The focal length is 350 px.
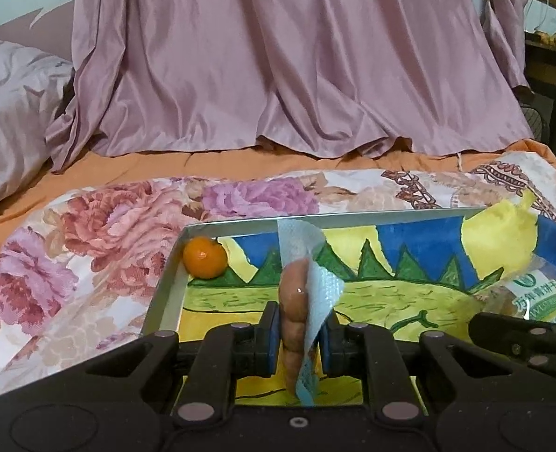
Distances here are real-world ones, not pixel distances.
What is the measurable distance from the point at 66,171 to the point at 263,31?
0.479 m

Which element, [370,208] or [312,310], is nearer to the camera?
[312,310]

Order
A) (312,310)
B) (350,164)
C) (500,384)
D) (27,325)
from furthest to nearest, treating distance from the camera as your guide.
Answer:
(350,164), (27,325), (312,310), (500,384)

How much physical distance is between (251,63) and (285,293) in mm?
685

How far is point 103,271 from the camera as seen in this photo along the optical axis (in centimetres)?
29.7

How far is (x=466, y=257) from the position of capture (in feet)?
0.964

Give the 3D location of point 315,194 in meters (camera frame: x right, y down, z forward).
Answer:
(0.042, -0.036, 0.390)

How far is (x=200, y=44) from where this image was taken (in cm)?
68.0

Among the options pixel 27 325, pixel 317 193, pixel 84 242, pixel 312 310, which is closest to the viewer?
pixel 312 310

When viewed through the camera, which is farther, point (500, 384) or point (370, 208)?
point (370, 208)

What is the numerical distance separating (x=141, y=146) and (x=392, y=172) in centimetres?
49.5

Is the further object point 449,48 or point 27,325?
point 449,48

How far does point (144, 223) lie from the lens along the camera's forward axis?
1.104 feet

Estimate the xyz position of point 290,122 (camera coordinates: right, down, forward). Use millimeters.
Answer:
(22, -200, 656)

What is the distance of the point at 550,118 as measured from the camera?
2.723 ft

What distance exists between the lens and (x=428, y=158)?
0.629 metres

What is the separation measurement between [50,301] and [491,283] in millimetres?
388

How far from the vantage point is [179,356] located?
0.092 metres

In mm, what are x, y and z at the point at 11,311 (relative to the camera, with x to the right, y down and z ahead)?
(-235, 74, 234)

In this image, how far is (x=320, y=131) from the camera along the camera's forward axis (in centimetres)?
64.1

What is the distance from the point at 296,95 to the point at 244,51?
6.90 inches

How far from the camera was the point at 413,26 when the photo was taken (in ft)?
2.221

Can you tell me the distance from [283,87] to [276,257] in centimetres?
45.6
